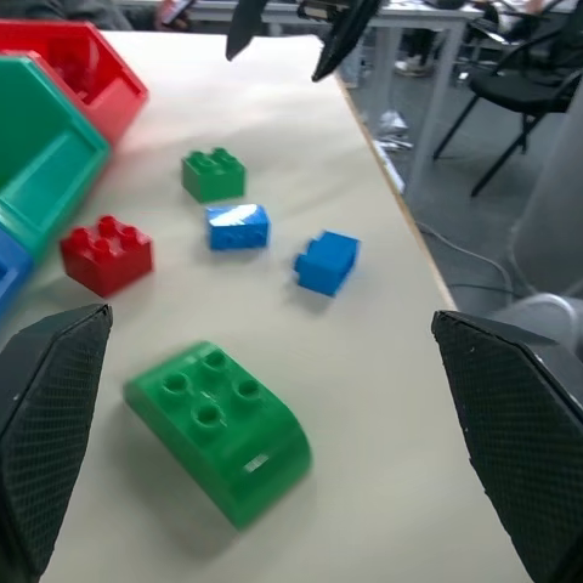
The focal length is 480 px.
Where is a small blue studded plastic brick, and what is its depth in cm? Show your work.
Location: (324, 267)
Endpoints: (301, 254), (350, 270)
Apparent size = √((350 − 301)² + (270 − 254)²) = 52 px
Real size ≈ 2.5 cm
Depth = focal length × real size ÷ apparent size = 480 × 2.5 ÷ 52 = 23.1 cm
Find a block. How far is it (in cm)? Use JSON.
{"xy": [232, 434], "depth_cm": 13.8}
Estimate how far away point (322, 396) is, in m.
0.171
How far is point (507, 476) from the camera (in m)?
0.075
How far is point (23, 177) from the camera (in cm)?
21.0
